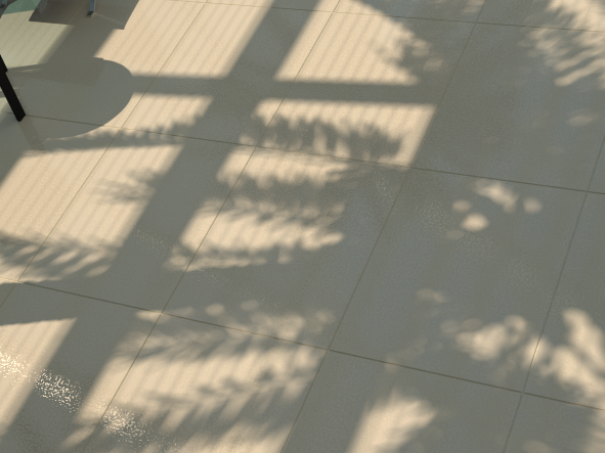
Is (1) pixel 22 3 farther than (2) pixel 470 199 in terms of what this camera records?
Yes

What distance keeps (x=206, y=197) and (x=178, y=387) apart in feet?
3.77

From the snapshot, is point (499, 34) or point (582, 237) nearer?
point (582, 237)

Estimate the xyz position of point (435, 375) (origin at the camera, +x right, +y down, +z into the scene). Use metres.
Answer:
(0.54, 0.60, 3.63)

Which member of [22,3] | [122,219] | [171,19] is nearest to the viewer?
[122,219]

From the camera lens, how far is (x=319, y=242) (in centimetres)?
425

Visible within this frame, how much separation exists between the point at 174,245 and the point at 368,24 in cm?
182

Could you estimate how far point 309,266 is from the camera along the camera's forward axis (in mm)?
4156

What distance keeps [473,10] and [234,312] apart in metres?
2.32

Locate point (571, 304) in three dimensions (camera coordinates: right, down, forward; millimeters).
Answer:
(1113, 325, 3783)

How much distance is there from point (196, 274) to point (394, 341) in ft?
3.38

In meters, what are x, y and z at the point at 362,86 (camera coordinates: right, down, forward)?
(0.31, -0.71, 5.00)

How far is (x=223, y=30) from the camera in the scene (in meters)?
5.57

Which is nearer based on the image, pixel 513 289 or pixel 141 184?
pixel 513 289

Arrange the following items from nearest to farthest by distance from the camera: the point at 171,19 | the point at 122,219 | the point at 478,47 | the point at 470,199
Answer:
the point at 470,199, the point at 122,219, the point at 478,47, the point at 171,19

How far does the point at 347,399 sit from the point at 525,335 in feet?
2.54

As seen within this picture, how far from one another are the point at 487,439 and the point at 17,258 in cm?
251

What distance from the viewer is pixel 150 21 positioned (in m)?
5.76

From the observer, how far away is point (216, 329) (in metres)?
3.97

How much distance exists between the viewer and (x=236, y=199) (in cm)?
454

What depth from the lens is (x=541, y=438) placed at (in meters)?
3.35

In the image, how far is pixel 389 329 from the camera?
12.6 feet

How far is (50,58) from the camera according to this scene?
5669mm
